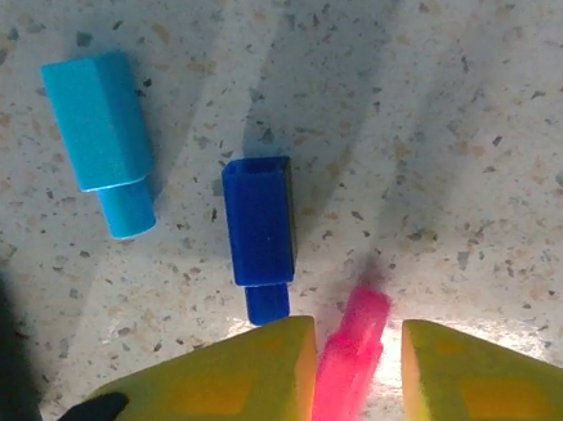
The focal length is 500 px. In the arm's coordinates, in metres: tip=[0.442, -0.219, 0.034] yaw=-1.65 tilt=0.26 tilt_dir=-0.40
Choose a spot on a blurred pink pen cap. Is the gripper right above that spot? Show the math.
Blurred pink pen cap: at (351, 370)
Going straight down, the gripper lands at: (351, 300)
Offset right in the image ≈ -0.001 m
Offset up in the image ≈ -0.013 m
Image right, in the arm's axes = (cos(yaw), sin(yaw)) = (cos(-1.65), sin(-1.65)) = (-0.079, -0.997)
Image up, in the arm's axes = (-sin(yaw), cos(yaw)) = (0.997, -0.079)
Move = offset right × image right + offset up × image up = -0.001 × (-0.079, -0.997) + (-0.013) × (0.997, -0.079) = (-0.013, 0.002) m
New position = tip + move = (0.442, -0.219) + (-0.013, 0.002) = (0.429, -0.217) m
Length of the move = √((-0.013)² + 0.002²) = 0.013 m
Lined up (within 0.02 m)? 0.013 < 0.02, so yes
